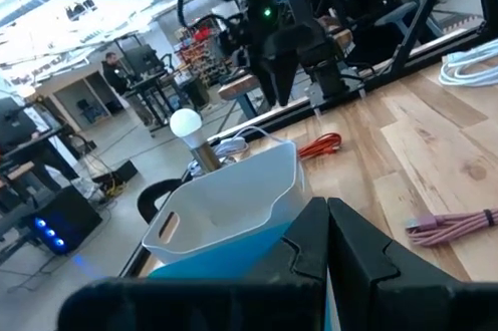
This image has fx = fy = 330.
### Robot self-check: advance 18 cm in gripper direction; still short of the white bin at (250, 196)? Answer yes or no.
Yes

### Left of the end effector or right of it, where's the white bin? Reply in plain English.
The white bin lies to the gripper's left.

